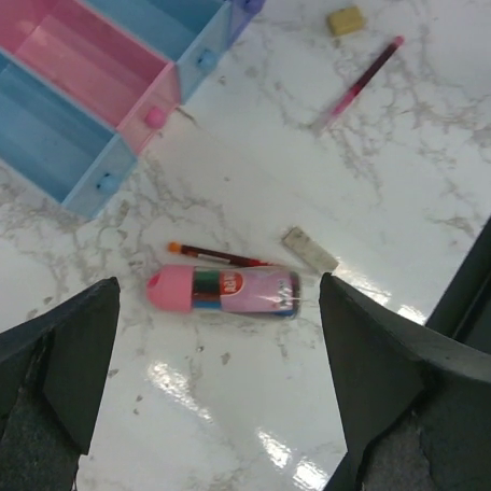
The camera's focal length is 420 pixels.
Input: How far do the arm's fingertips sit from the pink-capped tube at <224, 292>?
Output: 21.0 cm
